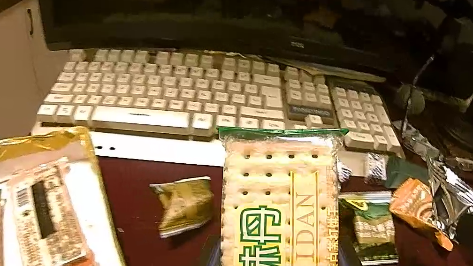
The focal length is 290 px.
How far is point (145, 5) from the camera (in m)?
0.285
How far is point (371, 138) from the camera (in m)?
0.326
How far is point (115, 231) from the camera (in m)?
0.200
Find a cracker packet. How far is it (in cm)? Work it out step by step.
Position in the image: (280, 208)
Edge pixels: (221, 245), (338, 246)
Span in pixels = sqrt((338 - 221)^2 + (246 - 245)^2) = 117 px
Real span ≈ 4.6 cm
Depth = focal length * real span / span in pixels = 290 * 4.6 / 117 = 11.4 cm
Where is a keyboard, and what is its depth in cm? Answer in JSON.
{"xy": [129, 92], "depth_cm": 28.1}
